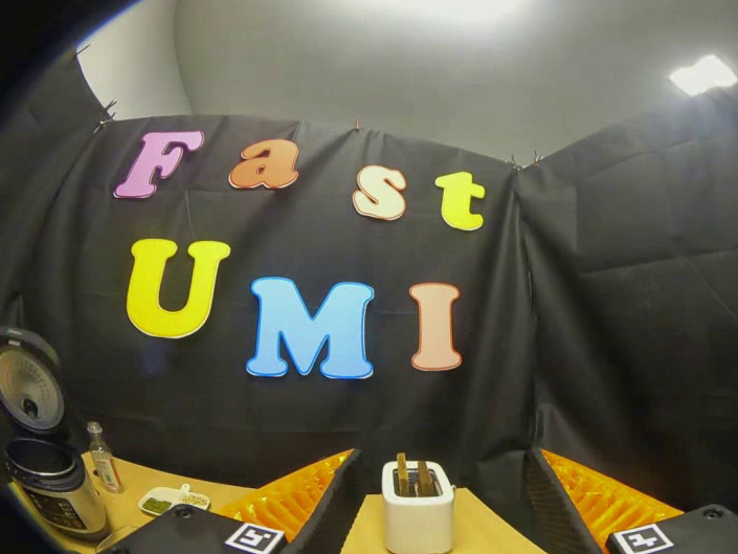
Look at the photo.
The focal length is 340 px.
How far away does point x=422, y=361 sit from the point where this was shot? 1021 mm
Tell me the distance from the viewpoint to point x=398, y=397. 966 mm
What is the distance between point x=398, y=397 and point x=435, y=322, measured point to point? 303 mm
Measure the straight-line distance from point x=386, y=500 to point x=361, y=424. 470 mm
